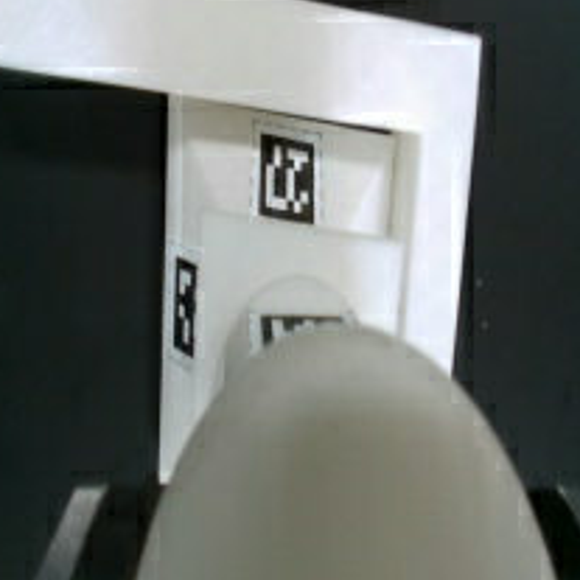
Q: From the camera, how far is the point at (547, 130)? (in meters) Digits only.
A: 0.194
Q: Measure how far the point at (547, 130) and the point at (376, 152) are from each other. (in meters) Digits only.
A: 0.084
Q: Tell me whether the point at (273, 155) is closer to the camera than the point at (539, 309).
A: Yes.
Q: what depth is the point at (530, 93) at
(in meters) Digits only.
A: 0.191
Q: Between the point at (127, 346) and the point at (539, 309), what's the distance? (in meters) Digits only.
A: 0.183
